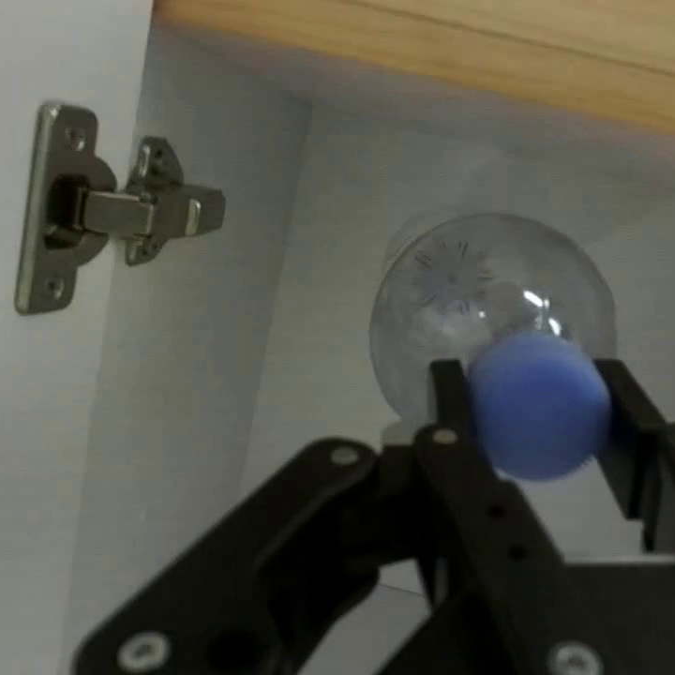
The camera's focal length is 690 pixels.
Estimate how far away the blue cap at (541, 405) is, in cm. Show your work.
Real size ≈ 3.4 cm
Edges: (530, 333), (552, 478)
Size in pixels = √((552 - 530)² + (478 - 333)²) = 147 px
Distance = focal length · real size / size in pixels = 690 · 3.4 / 147 = 16.0 cm
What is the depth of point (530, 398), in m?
0.153
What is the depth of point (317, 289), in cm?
52.1
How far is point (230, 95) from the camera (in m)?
0.328
